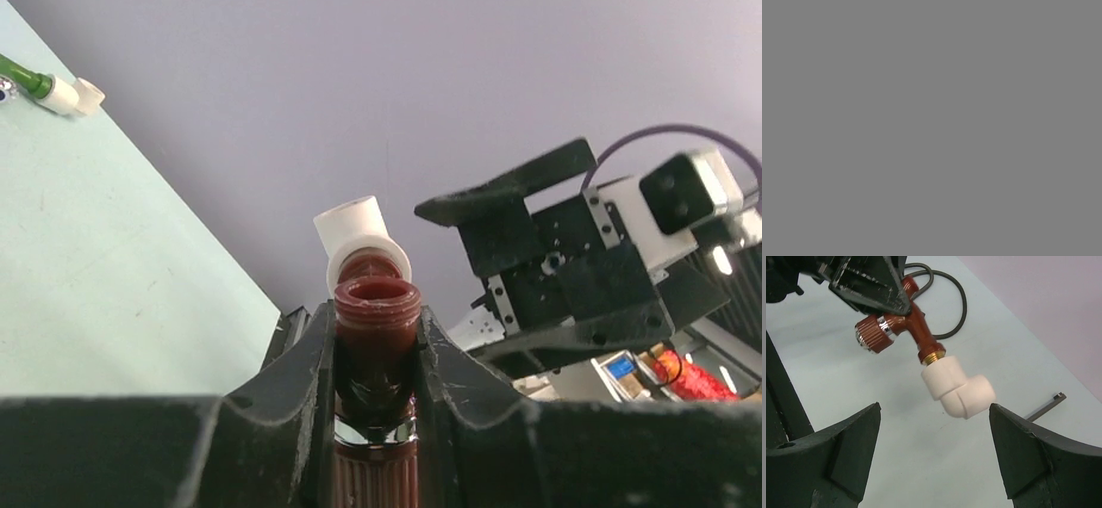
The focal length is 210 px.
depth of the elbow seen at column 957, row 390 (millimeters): 178
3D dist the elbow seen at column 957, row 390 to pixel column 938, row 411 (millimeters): 304
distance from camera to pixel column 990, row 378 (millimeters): 559
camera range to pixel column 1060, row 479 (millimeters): 65
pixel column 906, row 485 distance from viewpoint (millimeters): 387
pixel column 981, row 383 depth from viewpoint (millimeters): 178
